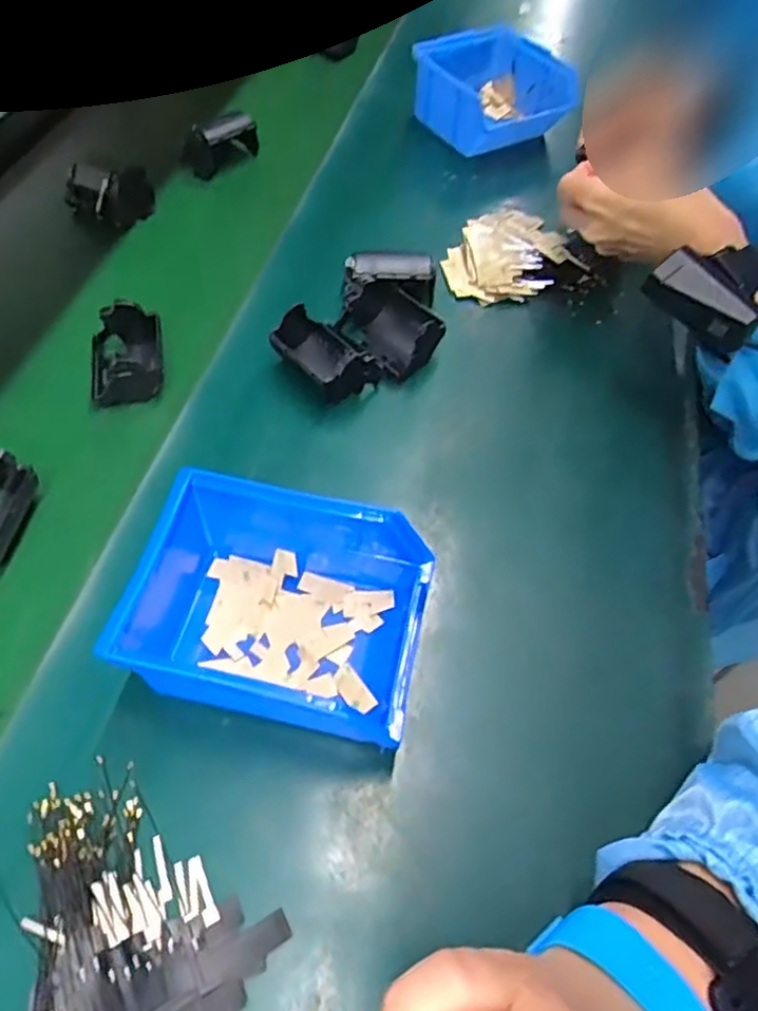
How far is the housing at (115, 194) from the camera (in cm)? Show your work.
Edge pixels: (65, 198), (155, 198)
Real size ≈ 8.2 cm
Apparent size = 155 − 65 = 90 px
Focal length ≈ 660 px
Depth = focal length × real size ÷ apparent size = 660 × 8.2 ÷ 90 = 60.1 cm
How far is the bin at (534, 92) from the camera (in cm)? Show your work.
Edge pixels: (414, 92), (578, 92)
Real size ≈ 16.3 cm
Apparent size = 578 − 414 = 164 px
Depth = focal length × real size ÷ apparent size = 660 × 16.3 ÷ 164 = 65.6 cm
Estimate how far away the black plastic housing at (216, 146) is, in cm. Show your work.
Edge pixels: (183, 163), (256, 125)
Real size ≈ 8.0 cm
Apparent size = √((256 − 183)² + (163 − 125)²) = 82 px
Depth = focal length × real size ÷ apparent size = 660 × 8.0 ÷ 82 = 64.4 cm
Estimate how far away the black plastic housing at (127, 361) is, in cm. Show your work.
Edge pixels: (124, 301), (124, 406)
Real size ≈ 7.7 cm
Apparent size = 406 − 301 = 105 px
Depth = focal length × real size ÷ apparent size = 660 × 7.7 ÷ 105 = 48.4 cm
